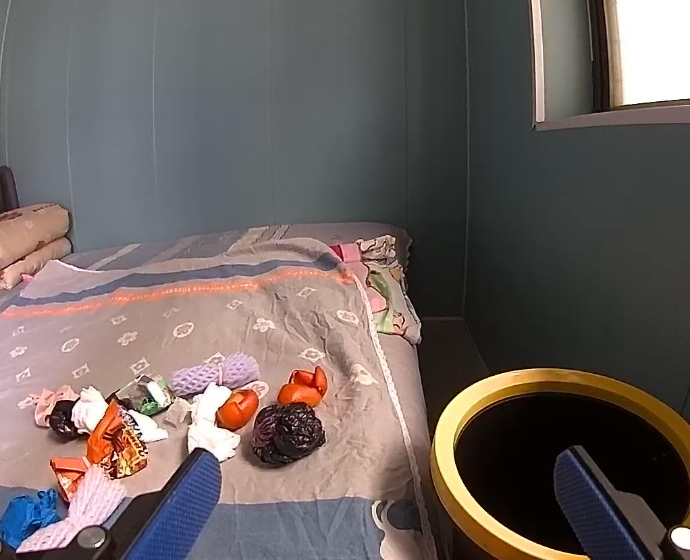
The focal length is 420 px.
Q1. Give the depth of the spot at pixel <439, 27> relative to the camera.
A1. 156.2 cm

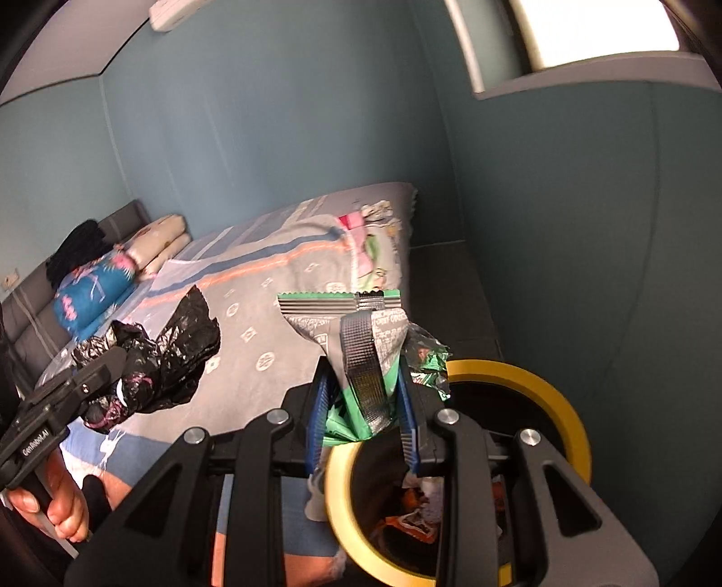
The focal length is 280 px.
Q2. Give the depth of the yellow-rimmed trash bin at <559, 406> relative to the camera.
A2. 22.7 cm

